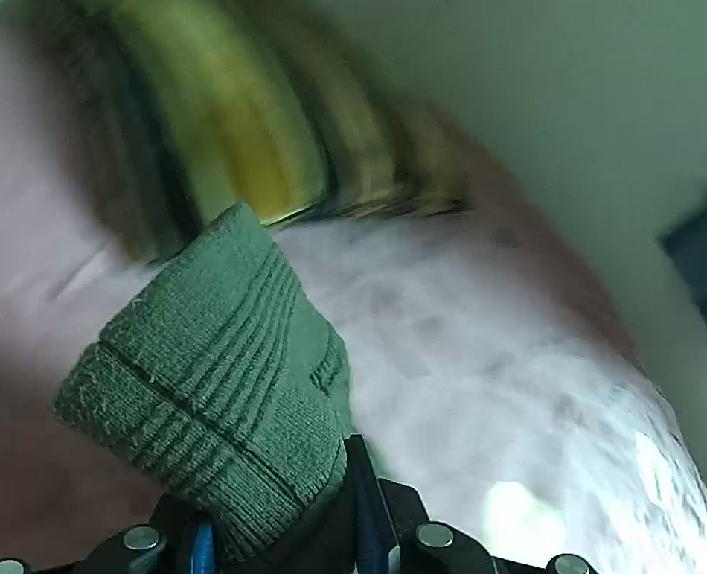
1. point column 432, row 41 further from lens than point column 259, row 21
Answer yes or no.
Yes.
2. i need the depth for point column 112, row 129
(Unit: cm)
23.6 centimetres.
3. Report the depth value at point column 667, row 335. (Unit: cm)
69.5 centimetres.
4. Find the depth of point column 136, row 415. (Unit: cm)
8.0 centimetres.
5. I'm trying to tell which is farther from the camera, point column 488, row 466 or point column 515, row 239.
Point column 515, row 239.
